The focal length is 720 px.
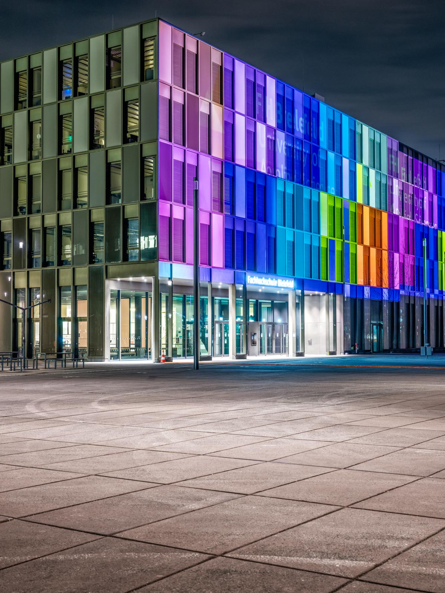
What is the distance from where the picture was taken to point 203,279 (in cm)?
4553

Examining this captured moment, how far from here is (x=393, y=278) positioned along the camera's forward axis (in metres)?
68.9

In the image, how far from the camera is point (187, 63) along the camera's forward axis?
44.8m

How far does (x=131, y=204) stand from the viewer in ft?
142

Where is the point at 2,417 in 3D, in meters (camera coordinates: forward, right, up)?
(14.04, -4.29, -2.35)

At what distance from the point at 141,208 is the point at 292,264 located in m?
15.1

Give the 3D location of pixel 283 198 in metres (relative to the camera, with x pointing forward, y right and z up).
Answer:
(53.12, 4.52, 7.25)

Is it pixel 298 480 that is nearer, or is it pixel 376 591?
pixel 376 591

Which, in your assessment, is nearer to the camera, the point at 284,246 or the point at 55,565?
the point at 55,565

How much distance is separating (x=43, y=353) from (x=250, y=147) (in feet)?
65.0

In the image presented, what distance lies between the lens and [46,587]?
14.7ft

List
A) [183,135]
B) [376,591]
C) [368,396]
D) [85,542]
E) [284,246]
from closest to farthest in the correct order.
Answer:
[376,591] → [85,542] → [368,396] → [183,135] → [284,246]

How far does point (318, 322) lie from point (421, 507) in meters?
52.2

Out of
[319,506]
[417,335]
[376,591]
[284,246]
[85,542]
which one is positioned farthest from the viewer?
[417,335]

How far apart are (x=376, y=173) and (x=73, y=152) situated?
30.9 metres

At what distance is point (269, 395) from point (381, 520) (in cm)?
1283

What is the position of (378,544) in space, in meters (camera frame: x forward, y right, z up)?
(5.37, 1.16, -1.85)

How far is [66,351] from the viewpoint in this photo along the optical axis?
45.8 meters

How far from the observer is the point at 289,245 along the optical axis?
176 ft

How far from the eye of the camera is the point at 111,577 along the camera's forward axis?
4.66 m

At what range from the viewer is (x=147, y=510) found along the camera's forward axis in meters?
6.46

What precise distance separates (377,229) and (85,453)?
194 feet

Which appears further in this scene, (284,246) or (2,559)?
(284,246)
